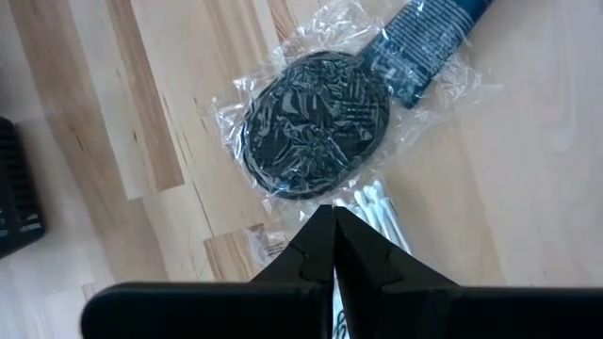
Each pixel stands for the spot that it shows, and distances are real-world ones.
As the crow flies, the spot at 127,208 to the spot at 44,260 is 8 centimeters.
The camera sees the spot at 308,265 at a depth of 6 centimeters.
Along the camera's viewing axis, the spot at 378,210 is 18 centimeters out.
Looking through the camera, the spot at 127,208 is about 21 centimeters away.
